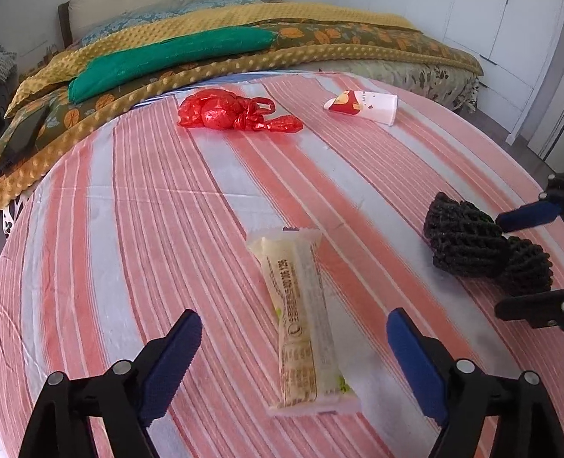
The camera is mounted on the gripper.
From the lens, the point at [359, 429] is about 0.098 metres away.
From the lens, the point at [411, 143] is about 0.257 metres away.
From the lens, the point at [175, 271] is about 0.151 metres away.
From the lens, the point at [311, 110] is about 0.285 metres away.
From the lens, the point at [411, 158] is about 0.237 metres away.
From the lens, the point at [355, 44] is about 0.485 metres away.
